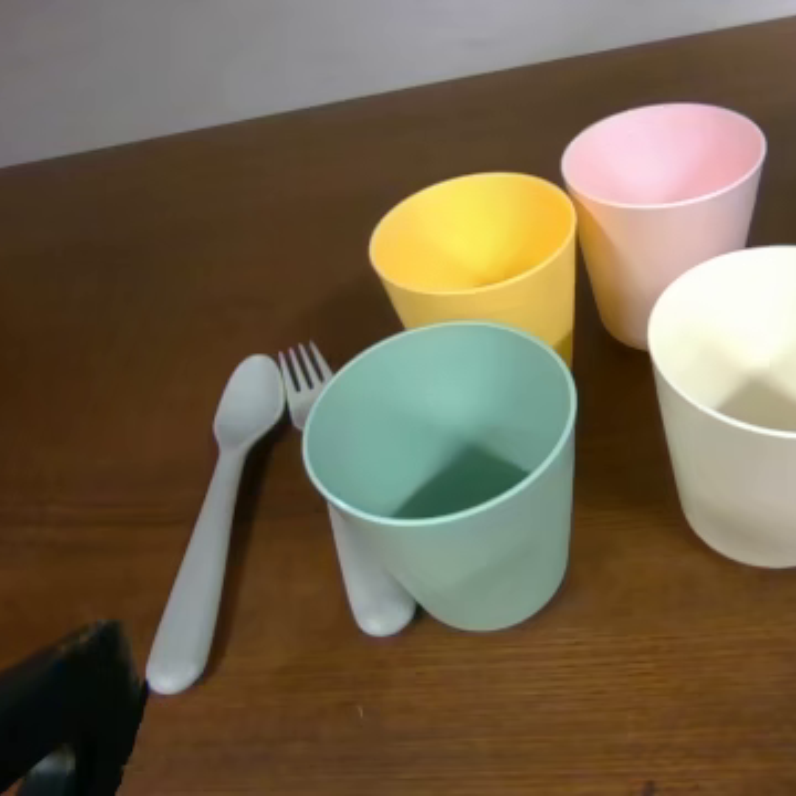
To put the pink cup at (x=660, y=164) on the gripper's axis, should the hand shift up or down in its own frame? Up.
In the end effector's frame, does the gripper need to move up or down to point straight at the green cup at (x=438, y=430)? Down.
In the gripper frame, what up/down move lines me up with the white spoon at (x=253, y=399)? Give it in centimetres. Down by 7.4 centimeters.
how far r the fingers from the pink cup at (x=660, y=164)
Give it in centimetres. About 26.4 centimeters.
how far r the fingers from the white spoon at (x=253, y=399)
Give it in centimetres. About 26.3 centimeters.
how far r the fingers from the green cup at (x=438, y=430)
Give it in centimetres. About 15.8 centimeters.
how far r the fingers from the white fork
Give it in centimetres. About 16.5 centimeters.
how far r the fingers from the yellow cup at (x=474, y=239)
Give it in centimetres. About 22.7 centimeters.
